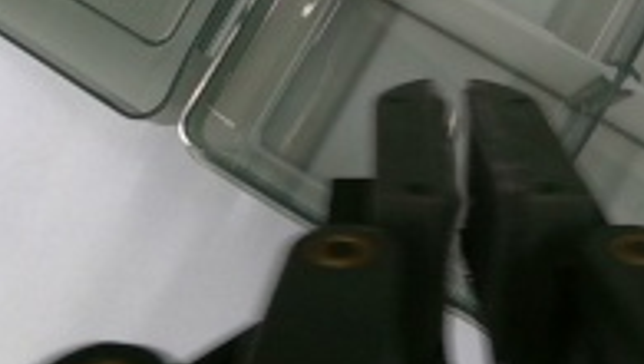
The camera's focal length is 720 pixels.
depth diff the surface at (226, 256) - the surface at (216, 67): 1.4 inches.
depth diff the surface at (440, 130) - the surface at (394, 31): -2.8 inches.
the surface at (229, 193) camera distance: 6.9 inches.
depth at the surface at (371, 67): 6.6 inches.
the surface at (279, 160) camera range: 6.7 inches.
